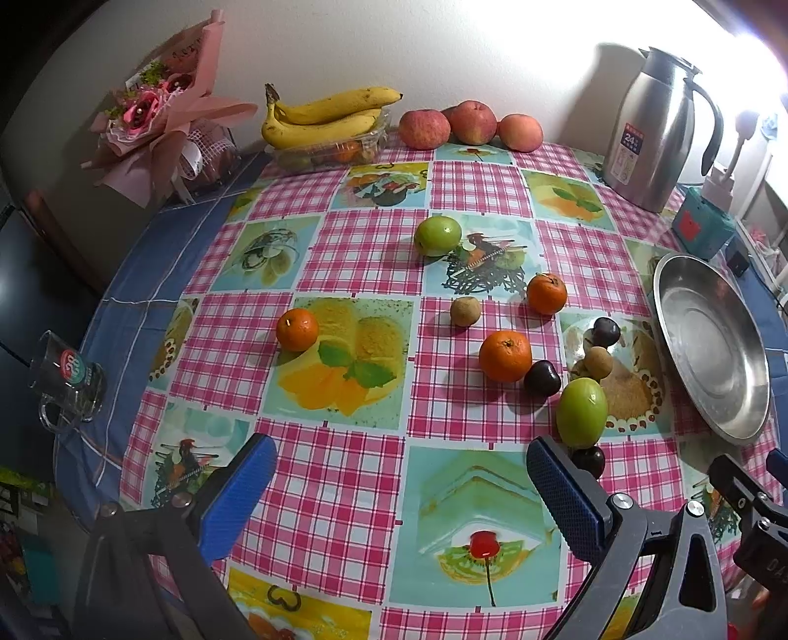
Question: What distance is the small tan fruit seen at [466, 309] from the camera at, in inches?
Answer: 9.1 in

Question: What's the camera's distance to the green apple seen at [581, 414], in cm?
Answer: 17.2 cm

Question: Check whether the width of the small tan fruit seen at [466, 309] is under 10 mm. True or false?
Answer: false

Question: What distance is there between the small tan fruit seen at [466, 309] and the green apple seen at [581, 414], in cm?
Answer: 11.7 cm

